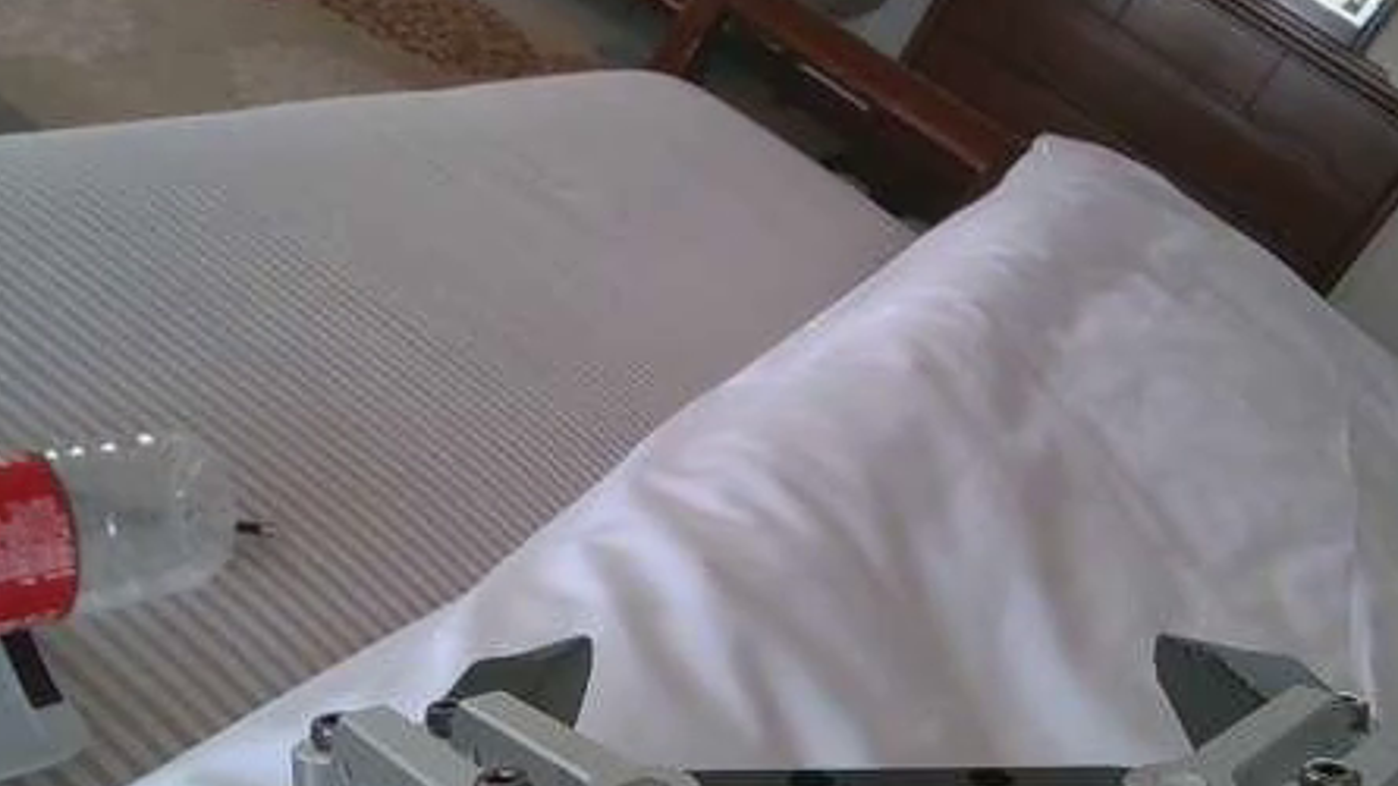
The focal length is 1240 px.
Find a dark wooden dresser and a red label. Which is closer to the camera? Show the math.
Dark wooden dresser: pixel (1072, 23), depth ≈ 288.5 cm
Red label: pixel (10, 501), depth ≈ 41.9 cm
Depths: 41.9 < 288.5
Answer: red label
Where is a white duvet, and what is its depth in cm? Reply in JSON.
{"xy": [1079, 432], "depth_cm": 71.3}
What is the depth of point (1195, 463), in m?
0.741
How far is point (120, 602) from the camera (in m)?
0.459
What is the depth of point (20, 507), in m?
0.421
